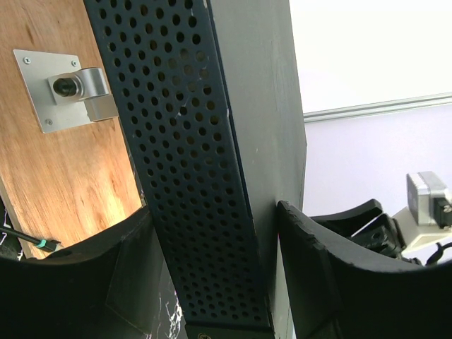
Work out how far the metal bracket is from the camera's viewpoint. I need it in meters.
approximately 0.351 meters
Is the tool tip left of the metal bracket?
no
